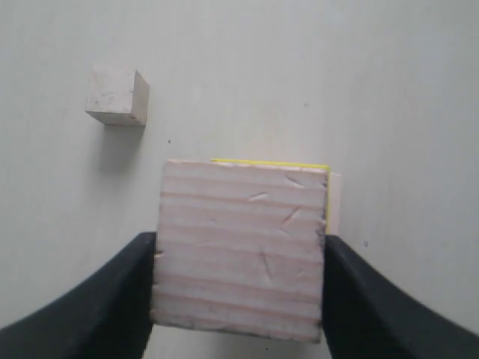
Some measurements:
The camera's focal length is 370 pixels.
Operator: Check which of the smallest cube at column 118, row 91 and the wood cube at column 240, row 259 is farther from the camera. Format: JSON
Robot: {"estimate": "smallest cube"}
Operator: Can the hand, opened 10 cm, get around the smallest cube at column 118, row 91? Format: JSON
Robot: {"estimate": true}
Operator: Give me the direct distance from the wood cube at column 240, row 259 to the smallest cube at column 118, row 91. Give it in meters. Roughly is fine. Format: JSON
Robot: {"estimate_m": 0.24}
